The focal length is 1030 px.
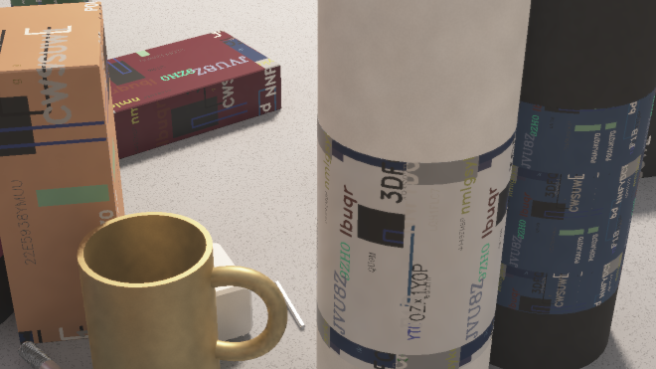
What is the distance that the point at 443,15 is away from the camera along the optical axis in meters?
0.392

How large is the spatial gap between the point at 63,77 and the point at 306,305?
0.198 m

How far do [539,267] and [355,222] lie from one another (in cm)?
11.4

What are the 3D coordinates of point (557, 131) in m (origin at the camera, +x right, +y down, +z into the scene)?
(0.104, -0.024, 0.474)

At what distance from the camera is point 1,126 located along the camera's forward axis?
49.5 cm

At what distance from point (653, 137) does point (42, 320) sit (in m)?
0.419

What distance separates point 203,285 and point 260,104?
12.78 inches

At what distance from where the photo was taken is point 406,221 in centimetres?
43.9

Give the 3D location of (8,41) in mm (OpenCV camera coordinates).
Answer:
(-160, -72, 513)

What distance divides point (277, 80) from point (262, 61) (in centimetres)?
1.9

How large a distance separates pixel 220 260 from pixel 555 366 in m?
0.189

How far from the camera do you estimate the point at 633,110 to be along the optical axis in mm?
477

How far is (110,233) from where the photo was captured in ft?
1.711

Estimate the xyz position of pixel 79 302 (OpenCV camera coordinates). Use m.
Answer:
(-0.135, 0.064, 0.554)

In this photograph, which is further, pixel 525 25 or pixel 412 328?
pixel 412 328

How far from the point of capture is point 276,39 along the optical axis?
0.937 metres

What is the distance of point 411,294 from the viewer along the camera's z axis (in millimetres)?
458

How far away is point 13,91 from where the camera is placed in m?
0.487

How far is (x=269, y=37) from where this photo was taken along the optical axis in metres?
0.941
